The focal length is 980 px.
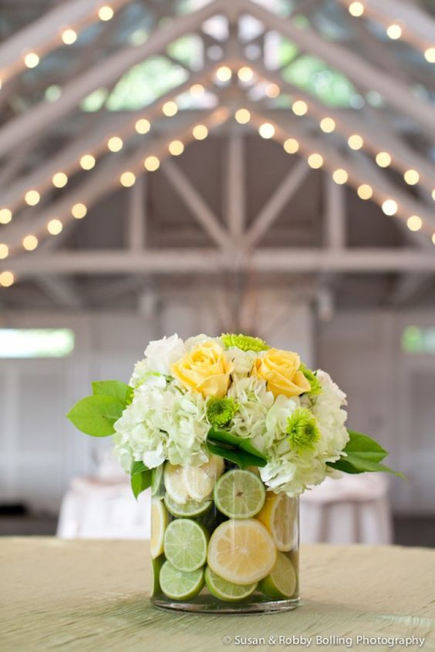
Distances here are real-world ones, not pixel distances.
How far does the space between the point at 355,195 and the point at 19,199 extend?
5.19 meters

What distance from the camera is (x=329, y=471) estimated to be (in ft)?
4.30

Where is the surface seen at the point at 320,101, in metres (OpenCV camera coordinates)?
(0.80, -1.76, 7.69)

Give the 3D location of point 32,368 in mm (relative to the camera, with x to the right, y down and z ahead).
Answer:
(-2441, 563, 12945)

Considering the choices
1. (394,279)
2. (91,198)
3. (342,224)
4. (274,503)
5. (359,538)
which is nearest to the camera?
(274,503)

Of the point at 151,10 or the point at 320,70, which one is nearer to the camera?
the point at 151,10

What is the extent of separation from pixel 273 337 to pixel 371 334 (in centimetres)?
181

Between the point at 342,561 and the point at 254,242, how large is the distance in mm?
7453

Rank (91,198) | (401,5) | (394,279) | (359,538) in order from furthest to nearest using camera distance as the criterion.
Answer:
(394,279)
(91,198)
(401,5)
(359,538)

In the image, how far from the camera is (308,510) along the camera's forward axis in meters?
4.19

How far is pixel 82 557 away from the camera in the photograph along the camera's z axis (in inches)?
70.7

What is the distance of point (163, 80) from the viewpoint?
11.3 metres

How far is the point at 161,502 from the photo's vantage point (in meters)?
1.30

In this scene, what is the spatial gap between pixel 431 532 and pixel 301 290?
3.28 meters

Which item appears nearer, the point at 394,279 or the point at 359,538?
the point at 359,538

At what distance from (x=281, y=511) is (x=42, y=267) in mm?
8417

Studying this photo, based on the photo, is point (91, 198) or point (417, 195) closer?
point (91, 198)

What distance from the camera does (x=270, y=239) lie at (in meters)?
11.8

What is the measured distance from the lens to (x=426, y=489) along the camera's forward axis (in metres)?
12.9

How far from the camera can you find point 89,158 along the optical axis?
307 inches

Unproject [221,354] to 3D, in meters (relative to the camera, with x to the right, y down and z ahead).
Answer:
(0.01, 0.04, 1.28)

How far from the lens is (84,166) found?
775 cm

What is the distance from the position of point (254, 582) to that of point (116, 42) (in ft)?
31.8
